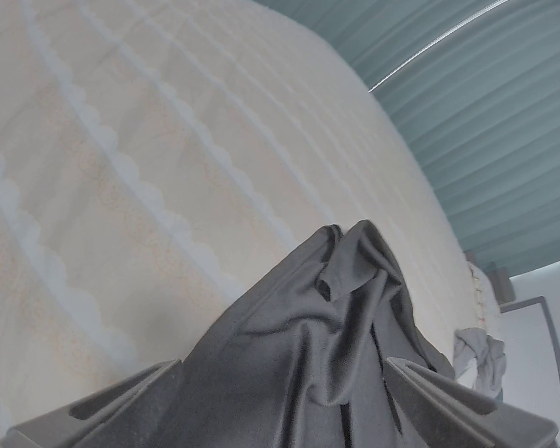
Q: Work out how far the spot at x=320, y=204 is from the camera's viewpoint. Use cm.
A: About 25.1 centimetres.
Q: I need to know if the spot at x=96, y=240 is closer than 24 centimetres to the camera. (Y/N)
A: Y
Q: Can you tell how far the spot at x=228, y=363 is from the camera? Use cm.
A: It's about 11.4 centimetres away.
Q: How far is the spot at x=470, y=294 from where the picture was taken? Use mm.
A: Maybe 807 millimetres.
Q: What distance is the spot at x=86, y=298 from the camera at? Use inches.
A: 3.5 inches from the camera.
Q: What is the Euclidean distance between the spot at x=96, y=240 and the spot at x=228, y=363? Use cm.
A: I'd say 10.6 centimetres.
